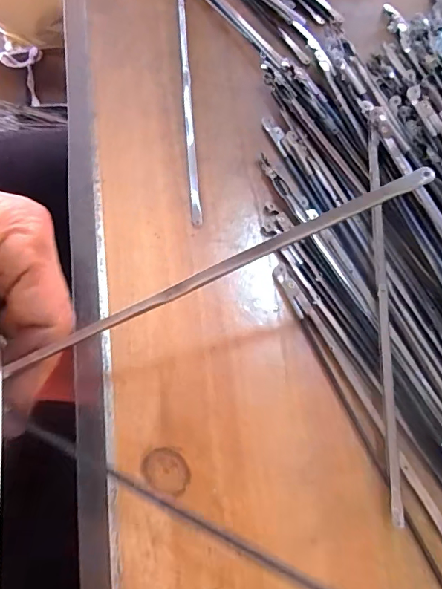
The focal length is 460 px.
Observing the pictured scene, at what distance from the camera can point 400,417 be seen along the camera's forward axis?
220 millimetres

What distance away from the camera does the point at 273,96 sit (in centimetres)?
24.9

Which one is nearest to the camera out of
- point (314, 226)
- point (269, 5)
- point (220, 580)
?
point (314, 226)

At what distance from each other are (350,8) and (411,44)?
0.191 ft

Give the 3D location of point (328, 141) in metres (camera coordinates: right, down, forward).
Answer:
(0.057, -0.082, 0.236)

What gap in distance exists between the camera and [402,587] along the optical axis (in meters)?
0.210

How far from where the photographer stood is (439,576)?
0.211 metres

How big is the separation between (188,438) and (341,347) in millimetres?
80

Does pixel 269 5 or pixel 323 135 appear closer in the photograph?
pixel 323 135

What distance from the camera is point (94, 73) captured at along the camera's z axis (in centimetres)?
25.8

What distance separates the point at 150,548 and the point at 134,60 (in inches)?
9.66

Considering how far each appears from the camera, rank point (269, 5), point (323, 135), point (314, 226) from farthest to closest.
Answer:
point (269, 5), point (323, 135), point (314, 226)

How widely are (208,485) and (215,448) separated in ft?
0.047

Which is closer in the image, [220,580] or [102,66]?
[220,580]

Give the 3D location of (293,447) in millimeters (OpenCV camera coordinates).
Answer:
(32, 64, 224)

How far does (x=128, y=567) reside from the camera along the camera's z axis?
0.208 metres

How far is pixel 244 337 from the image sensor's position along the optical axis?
9.01 inches

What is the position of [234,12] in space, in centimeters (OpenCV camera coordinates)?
(0.9, -17.9, 26.5)

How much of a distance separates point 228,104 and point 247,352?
140 mm

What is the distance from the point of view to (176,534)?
212 mm

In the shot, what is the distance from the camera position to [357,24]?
0.273 meters

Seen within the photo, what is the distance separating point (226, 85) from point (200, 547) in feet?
0.748

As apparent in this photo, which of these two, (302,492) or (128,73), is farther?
(128,73)
